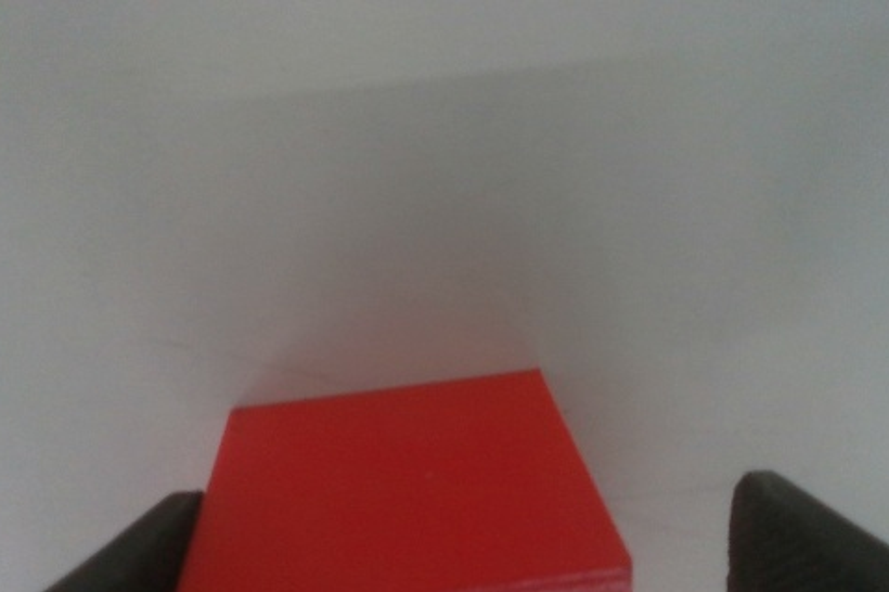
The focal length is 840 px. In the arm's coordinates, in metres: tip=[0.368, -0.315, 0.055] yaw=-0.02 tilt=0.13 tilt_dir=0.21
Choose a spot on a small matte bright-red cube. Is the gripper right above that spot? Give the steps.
Small matte bright-red cube: at (407, 544)
Where the gripper would land: (490, 540)
Offset right in the picture ≈ -0.012 m
Offset up in the picture ≈ 0.012 m
Picture right, in the arm's axes = (cos(yaw), sin(yaw)) = (cos(-0.02), sin(-0.02)) = (1.000, -0.020)
Picture up, in the arm's axes = (-sin(yaw), cos(yaw)) = (0.020, 1.000)
Move = offset right · picture right + offset up · picture up = -0.012 · (1.000, -0.020) + 0.012 · (0.020, 1.000) = (-0.012, 0.012) m
New position = tip + move = (0.368, -0.315) + (-0.012, 0.012) = (0.356, -0.303) m
Length of the move = √((-0.012)² + 0.012²) = 0.017 m
Lined up (within 0.02 m)? 0.017 < 0.02, so yes
